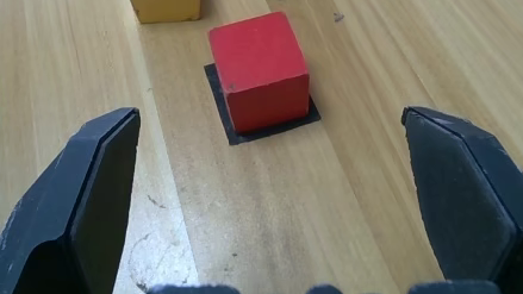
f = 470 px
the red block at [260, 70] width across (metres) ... 0.041
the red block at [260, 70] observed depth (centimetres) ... 22.2
